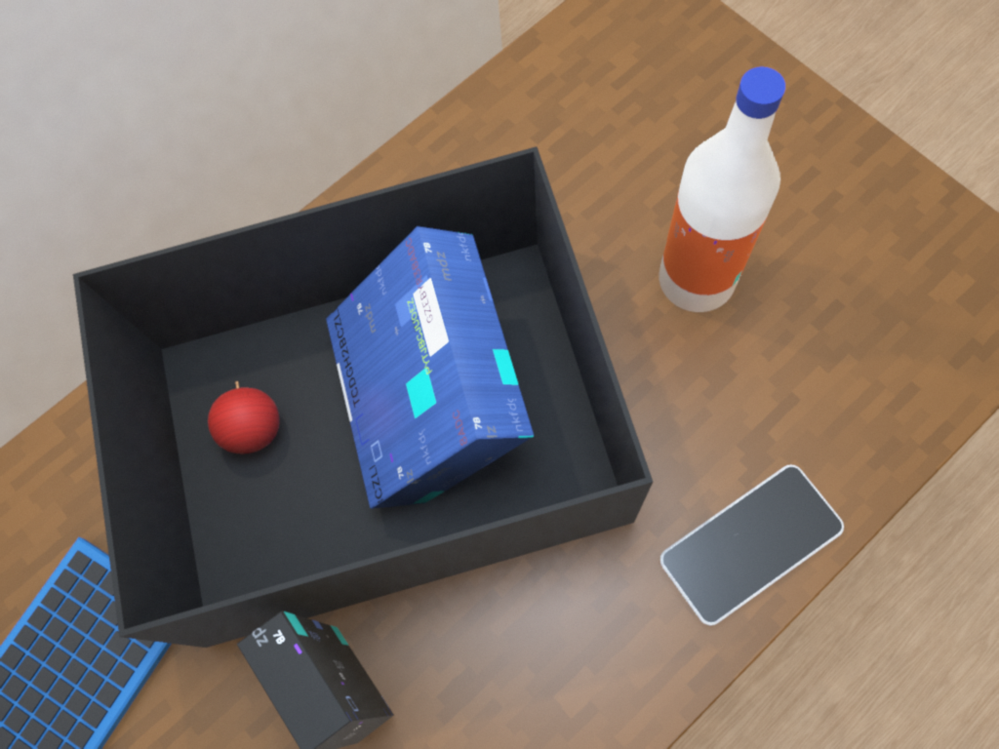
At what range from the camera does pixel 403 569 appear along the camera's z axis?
27.94 inches

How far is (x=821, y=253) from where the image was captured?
897 mm

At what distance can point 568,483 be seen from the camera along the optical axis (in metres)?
0.832

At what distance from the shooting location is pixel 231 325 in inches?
35.24

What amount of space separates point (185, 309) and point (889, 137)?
2.387 ft

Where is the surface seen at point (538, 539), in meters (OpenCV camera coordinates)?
(0.032, 0.139, 0.759)

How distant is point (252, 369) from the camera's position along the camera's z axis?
88.9 centimetres

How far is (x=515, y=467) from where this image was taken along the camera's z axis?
0.840 metres

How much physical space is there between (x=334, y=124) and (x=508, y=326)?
63.9 cm

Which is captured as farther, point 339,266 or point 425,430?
point 339,266

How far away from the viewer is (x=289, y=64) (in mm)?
1208

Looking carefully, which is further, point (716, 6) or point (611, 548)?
point (716, 6)

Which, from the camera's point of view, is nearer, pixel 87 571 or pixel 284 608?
pixel 284 608

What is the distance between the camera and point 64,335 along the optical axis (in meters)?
1.279

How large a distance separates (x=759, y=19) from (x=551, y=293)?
1.273 meters

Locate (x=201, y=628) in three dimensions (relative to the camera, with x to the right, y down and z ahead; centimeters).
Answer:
(-23.4, 19.9, 70.7)

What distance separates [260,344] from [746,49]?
0.608 metres
